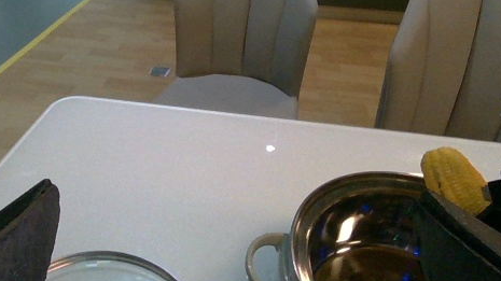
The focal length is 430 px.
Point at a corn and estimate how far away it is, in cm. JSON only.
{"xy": [450, 177], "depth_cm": 35.6}
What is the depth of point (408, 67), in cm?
109.5
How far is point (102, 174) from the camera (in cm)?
66.0
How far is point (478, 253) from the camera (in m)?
0.08
